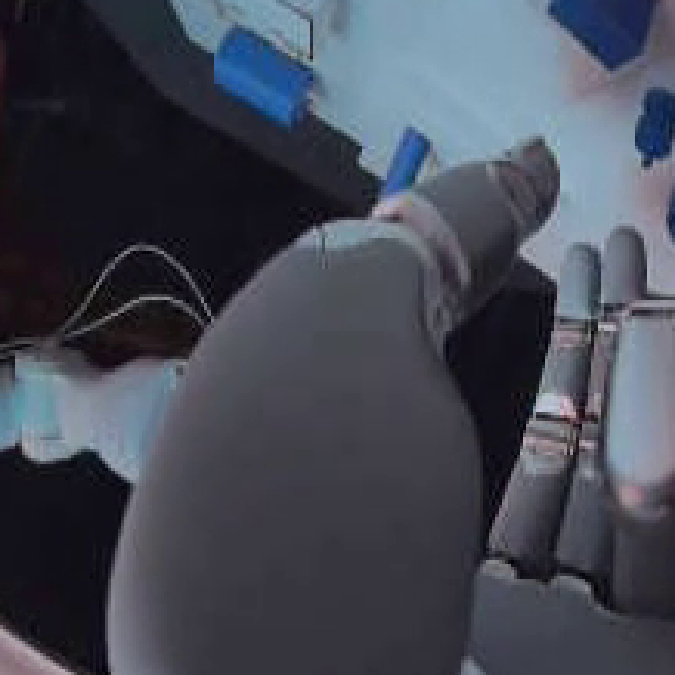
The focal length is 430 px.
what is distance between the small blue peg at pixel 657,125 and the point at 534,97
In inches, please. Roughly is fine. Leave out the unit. 2
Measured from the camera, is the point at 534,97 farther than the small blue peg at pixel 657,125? Yes.
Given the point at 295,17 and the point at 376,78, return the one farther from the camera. point at 376,78
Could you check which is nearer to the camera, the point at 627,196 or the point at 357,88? point at 627,196
